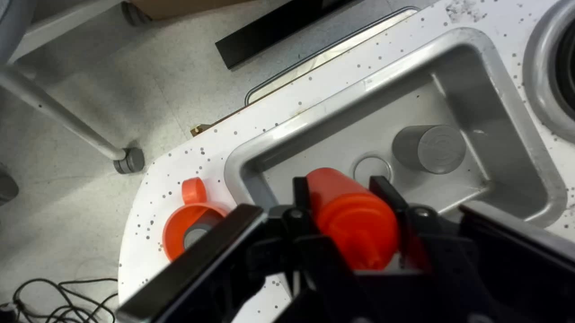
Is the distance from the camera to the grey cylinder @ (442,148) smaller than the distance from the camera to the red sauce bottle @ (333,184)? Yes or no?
No
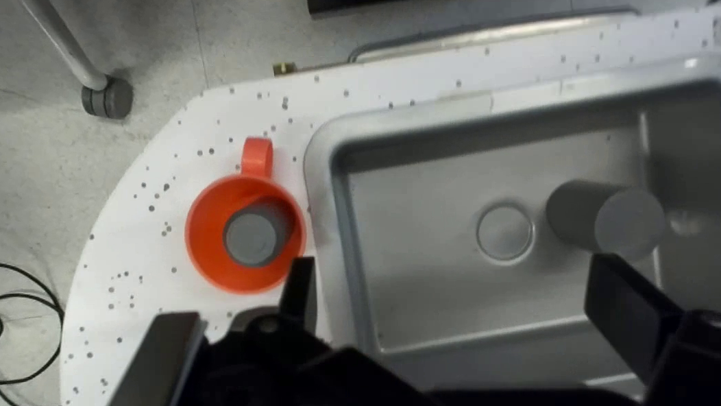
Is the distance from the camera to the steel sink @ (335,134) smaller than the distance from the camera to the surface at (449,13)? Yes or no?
Yes
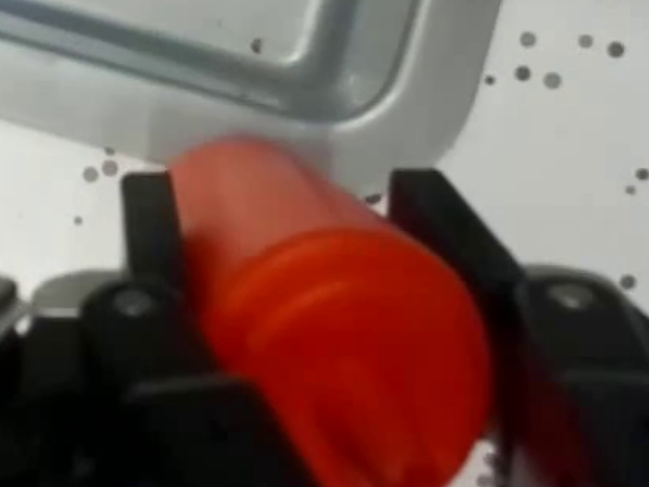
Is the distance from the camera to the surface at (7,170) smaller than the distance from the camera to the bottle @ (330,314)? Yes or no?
No
